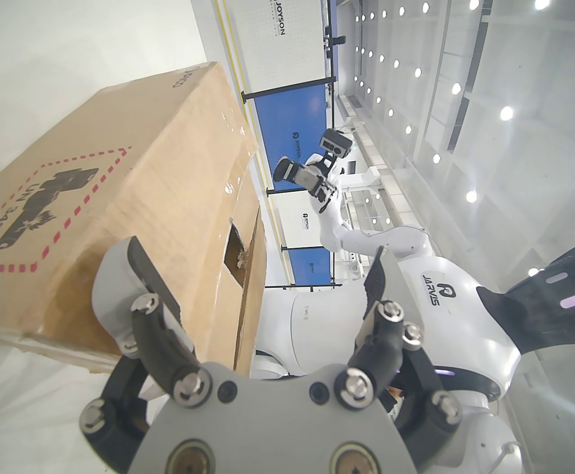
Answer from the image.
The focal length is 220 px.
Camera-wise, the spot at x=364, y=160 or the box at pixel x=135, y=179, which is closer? It looks like the box at pixel x=135, y=179 is nearer.
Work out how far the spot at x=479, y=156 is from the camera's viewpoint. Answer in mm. It's 3878 millimeters away.
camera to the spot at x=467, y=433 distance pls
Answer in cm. It's 29.6 centimeters away.
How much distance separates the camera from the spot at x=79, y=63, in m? About 0.230 meters.
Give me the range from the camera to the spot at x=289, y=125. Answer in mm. 2847 millimeters, roughly.
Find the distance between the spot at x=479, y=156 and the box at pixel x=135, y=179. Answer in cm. Close to 572.8 centimeters.
